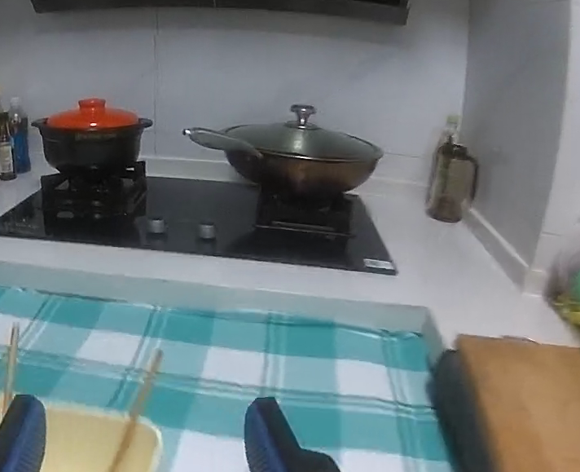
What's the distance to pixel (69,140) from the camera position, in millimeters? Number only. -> 884
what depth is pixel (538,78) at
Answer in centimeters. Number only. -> 81.9
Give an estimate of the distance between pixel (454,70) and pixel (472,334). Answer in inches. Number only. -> 29.8
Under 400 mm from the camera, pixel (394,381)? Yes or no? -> no
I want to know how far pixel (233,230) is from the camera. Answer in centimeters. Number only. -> 92.6
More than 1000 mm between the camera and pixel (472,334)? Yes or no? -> no
